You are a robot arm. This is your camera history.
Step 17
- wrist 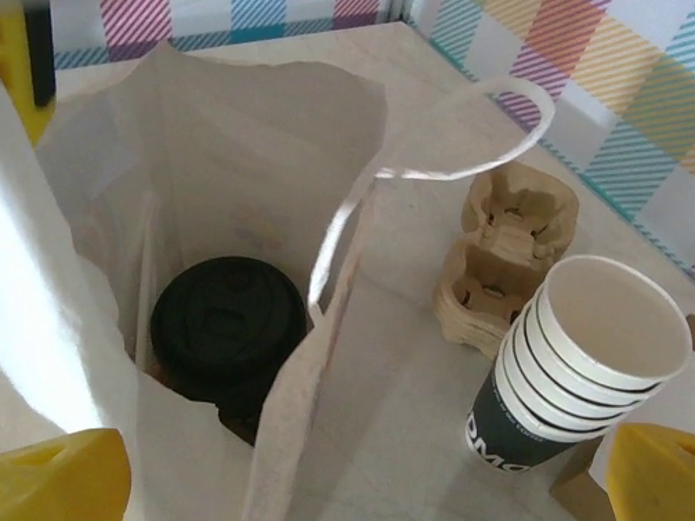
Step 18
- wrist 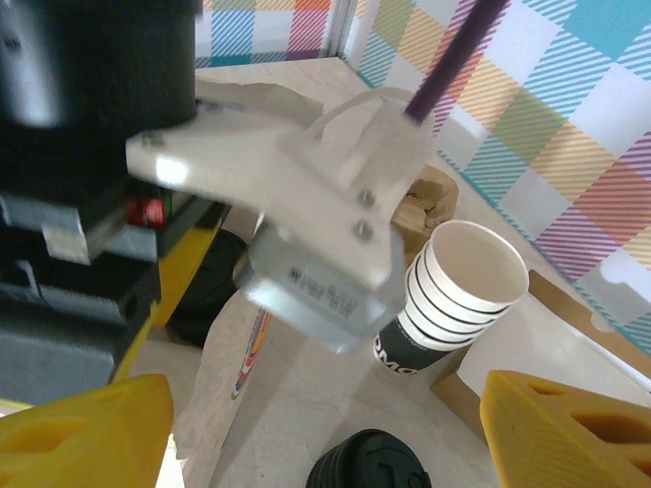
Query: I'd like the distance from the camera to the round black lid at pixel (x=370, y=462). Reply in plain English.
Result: It's roughly 31.5 cm from the lens.
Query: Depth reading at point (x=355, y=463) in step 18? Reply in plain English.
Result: Somewhere near 31.0 cm.
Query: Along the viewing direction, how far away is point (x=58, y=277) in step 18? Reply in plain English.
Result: 9.8 cm.
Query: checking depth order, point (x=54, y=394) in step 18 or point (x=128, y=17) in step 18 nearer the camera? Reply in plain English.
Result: Pretty sure it's point (x=128, y=17) in step 18.
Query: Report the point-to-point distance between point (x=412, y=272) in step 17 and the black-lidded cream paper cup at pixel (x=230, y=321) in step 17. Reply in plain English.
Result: Best guess: 26.7 cm.
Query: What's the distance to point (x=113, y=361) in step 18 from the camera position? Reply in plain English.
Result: Looks like 9.9 cm.
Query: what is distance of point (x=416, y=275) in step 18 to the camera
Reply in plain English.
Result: It's about 35.1 cm away.
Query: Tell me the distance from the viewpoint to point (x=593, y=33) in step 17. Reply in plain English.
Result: 63.8 cm.
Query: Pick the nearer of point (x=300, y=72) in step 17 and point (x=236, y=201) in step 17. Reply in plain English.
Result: Point (x=300, y=72) in step 17 is nearer the lens.
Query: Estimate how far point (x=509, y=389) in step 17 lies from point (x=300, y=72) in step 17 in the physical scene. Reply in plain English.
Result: Just about 23.3 cm.
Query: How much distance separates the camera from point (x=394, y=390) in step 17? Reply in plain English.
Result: 45.4 cm.
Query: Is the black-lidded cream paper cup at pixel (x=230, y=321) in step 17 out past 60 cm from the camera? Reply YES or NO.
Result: NO.
